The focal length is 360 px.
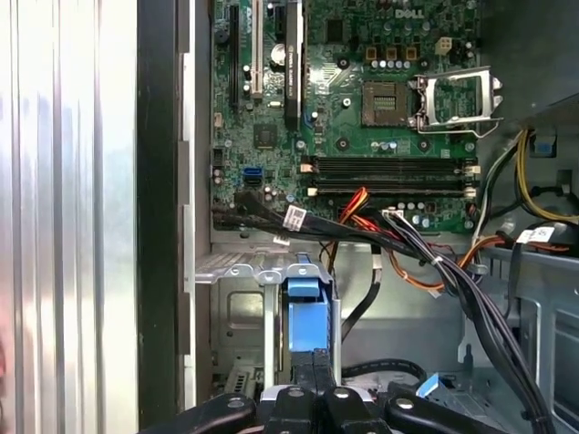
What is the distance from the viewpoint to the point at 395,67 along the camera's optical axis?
13.01 inches

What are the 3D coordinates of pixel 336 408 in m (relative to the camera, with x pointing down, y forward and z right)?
(0.054, 0.101, 0.013)

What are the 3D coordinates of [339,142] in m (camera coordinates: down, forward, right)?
(-0.068, 0.333, 0.046)

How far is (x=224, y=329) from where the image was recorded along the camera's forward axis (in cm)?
34.5

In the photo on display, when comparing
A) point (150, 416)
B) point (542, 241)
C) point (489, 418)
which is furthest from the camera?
point (489, 418)

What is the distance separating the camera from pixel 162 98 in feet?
0.573

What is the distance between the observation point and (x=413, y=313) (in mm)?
353

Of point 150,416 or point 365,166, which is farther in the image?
point 365,166

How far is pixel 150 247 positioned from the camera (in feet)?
0.576

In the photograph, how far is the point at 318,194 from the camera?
1.059 feet

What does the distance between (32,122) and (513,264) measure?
1.438ft

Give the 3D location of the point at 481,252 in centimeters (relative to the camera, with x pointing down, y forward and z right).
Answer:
(3.1, 31.6, 16.9)

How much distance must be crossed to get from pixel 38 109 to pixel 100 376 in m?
0.266

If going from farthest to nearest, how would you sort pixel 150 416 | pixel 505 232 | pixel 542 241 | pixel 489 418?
pixel 505 232 > pixel 489 418 > pixel 542 241 > pixel 150 416

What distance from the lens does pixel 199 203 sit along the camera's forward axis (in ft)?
0.958

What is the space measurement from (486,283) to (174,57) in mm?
292

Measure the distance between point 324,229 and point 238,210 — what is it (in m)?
0.084

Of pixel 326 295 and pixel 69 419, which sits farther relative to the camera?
pixel 69 419

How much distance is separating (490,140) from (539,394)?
223 mm

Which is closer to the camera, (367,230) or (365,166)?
(367,230)

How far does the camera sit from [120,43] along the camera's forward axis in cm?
34.6

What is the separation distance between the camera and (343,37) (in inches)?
13.09

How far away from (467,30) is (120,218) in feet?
1.218
